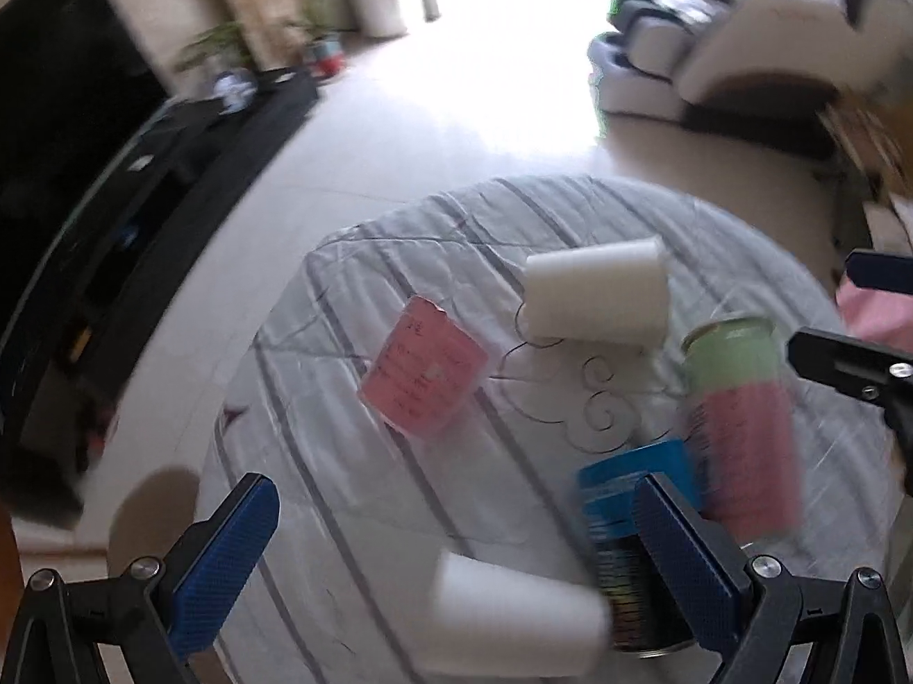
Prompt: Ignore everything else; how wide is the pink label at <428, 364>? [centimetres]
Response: 5.5 centimetres

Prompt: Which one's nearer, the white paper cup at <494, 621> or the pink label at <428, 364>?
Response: The white paper cup

